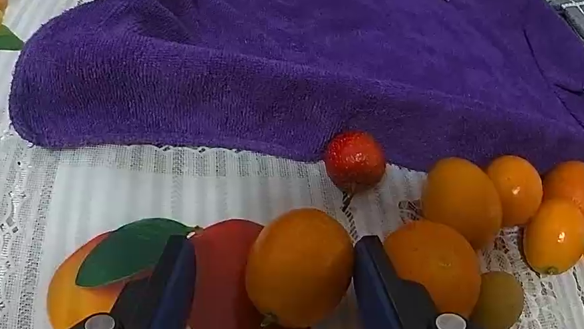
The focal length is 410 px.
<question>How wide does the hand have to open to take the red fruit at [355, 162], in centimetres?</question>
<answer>2.2</answer>
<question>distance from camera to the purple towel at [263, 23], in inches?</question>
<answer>8.1</answer>
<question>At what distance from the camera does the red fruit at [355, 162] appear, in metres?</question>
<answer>0.144</answer>
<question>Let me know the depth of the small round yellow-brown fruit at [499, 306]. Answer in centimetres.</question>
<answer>12.1</answer>
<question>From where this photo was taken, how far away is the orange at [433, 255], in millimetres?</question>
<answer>114</answer>
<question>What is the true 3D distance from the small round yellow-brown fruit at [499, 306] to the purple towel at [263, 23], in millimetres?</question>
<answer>169</answer>
